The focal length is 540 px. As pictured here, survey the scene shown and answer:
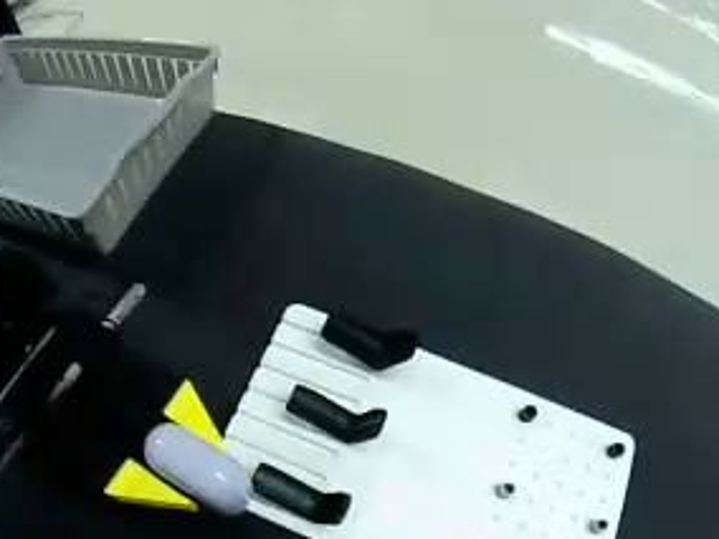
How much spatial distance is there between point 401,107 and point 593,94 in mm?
851

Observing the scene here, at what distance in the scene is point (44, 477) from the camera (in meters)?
0.32

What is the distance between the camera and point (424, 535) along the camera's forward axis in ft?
1.05

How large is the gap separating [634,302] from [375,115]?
140.4cm

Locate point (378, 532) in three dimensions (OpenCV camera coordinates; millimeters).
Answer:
(17, 170, 321)

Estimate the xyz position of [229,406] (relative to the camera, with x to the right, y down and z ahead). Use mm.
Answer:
(-93, 98, 369)

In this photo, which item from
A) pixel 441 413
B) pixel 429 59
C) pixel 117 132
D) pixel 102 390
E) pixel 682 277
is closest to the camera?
pixel 102 390

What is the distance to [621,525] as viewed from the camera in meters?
0.34

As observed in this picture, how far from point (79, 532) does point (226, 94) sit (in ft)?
5.55

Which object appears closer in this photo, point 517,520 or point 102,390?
point 102,390

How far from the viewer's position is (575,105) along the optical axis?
6.236 feet

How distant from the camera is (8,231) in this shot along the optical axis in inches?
17.90

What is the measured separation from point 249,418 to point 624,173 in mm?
1751

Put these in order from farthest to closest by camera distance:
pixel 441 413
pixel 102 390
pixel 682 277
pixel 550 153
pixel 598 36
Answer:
pixel 598 36, pixel 550 153, pixel 682 277, pixel 441 413, pixel 102 390

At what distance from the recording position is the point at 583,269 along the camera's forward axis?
0.47 m

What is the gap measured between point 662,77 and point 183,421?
269.1 cm

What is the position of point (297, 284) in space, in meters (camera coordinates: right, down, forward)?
(-0.050, 0.012, 0.431)

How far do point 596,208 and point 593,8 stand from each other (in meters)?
1.62

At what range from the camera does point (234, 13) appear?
2.11 m

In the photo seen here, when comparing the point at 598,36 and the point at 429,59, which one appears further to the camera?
the point at 598,36

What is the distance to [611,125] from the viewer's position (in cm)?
185.9

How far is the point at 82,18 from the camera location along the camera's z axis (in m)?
2.15
